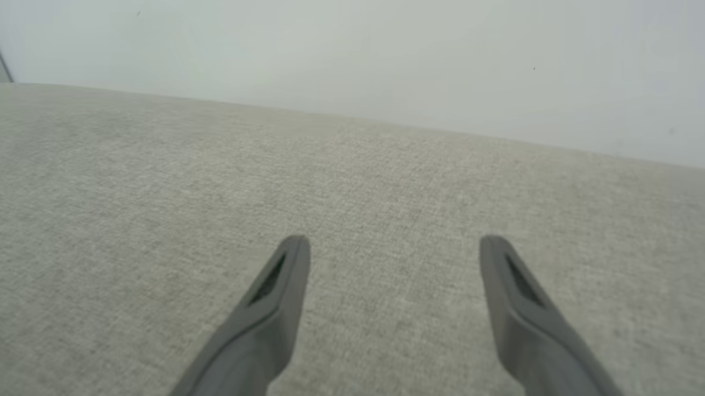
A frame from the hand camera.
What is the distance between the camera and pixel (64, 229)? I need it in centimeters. 18.0 cm.
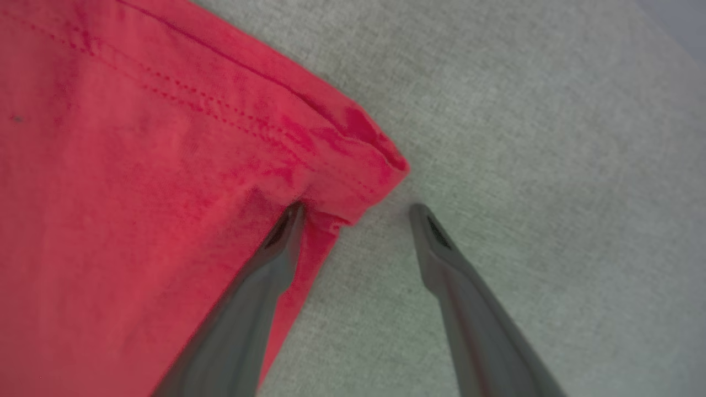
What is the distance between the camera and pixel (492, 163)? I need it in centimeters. 10.4 cm.
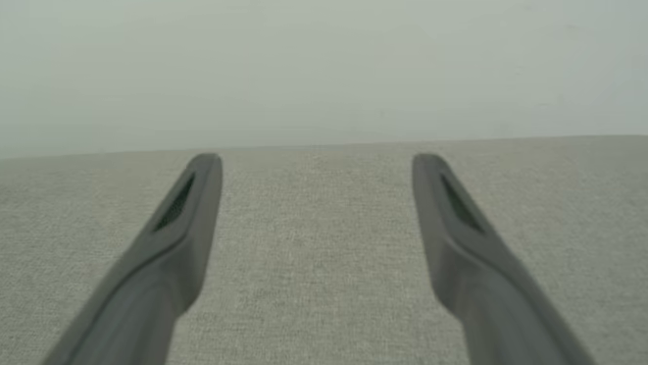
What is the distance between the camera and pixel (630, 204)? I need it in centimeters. 36.7 cm.
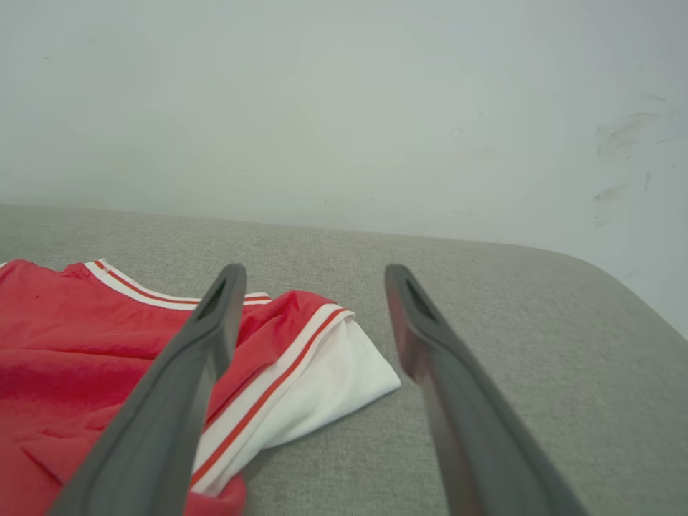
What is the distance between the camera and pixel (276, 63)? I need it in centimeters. 46.2 cm.
